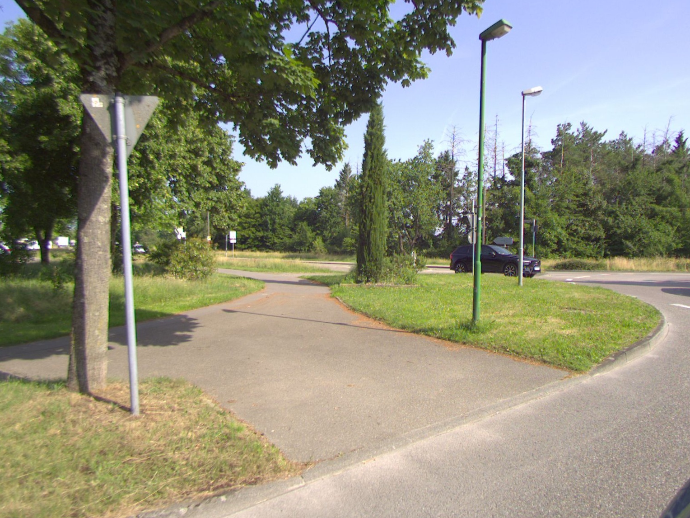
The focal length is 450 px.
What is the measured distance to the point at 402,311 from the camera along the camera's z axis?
9.71 meters

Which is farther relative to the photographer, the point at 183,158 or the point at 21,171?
the point at 183,158

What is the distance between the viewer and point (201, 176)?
1625 cm

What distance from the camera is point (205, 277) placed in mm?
17147

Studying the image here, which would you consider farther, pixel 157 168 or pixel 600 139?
pixel 600 139

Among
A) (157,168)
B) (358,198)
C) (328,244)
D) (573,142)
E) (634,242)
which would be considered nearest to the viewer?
(157,168)

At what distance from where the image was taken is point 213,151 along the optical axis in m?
16.6

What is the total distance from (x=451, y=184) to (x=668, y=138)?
31095 millimetres

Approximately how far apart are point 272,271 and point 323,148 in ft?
64.0

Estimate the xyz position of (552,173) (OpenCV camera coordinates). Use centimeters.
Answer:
(2489, -982, 5337)

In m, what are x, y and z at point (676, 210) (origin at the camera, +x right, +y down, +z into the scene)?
(34.36, -4.78, 45.94)

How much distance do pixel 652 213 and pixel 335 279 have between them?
4474cm

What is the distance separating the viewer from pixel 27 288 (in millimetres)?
10491

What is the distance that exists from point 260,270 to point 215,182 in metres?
9.50

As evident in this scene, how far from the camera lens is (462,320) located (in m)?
7.83

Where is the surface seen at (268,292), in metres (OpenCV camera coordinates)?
(-2.48, 1.05, 14.57)

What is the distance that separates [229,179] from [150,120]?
16537mm

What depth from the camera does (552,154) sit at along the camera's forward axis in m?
54.4

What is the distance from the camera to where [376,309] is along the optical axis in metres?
10.2

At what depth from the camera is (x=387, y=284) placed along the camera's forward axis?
52.3ft

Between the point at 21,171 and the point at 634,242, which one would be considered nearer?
the point at 21,171

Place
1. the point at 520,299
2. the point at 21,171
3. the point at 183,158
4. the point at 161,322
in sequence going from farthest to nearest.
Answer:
1. the point at 183,158
2. the point at 21,171
3. the point at 520,299
4. the point at 161,322

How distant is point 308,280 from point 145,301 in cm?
891
